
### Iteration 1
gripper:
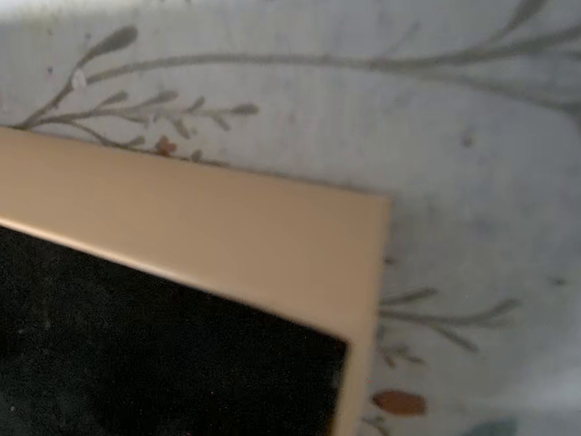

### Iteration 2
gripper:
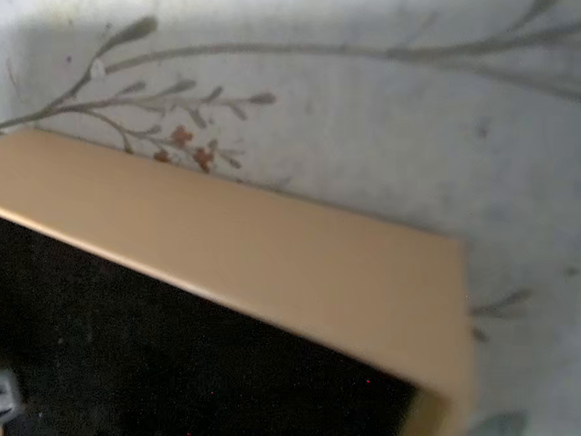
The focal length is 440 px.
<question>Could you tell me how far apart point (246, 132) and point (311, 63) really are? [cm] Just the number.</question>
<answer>1.5</answer>
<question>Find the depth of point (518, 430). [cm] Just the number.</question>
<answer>8.9</answer>
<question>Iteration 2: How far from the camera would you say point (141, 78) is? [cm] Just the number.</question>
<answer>8.0</answer>
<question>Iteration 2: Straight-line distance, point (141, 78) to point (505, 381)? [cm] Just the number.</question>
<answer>7.8</answer>
